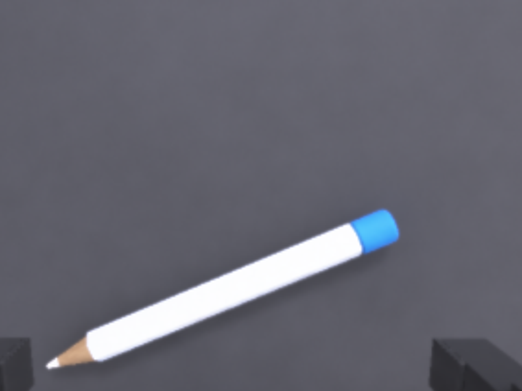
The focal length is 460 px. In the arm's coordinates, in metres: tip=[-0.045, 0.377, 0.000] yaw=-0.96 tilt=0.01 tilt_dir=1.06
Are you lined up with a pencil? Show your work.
Pencil: at (235, 288)
Spot straight below the gripper: (231, 321)
Offset right in the image ≈ 0.001 m
Offset up in the image ≈ 0.014 m
Image right, in the arm's axes = (cos(yaw), sin(yaw)) = (cos(-0.96), sin(-0.96)) = (0.574, -0.819)
Image up, in the arm's axes = (-sin(yaw), cos(yaw)) = (0.819, 0.574)
Move = offset right × image right + offset up × image up = 0.001 × (0.574, -0.819) + 0.014 × (0.819, 0.574) = (0.012, 0.007) m
Goal = tip + move = (-0.045, 0.377) + (0.012, 0.007) = (-0.033, 0.384) m
Length of the move = √(0.012² + 0.007²) = 0.014 m
Lined up (within 0.02 m)? 0.014 < 0.02, so yes
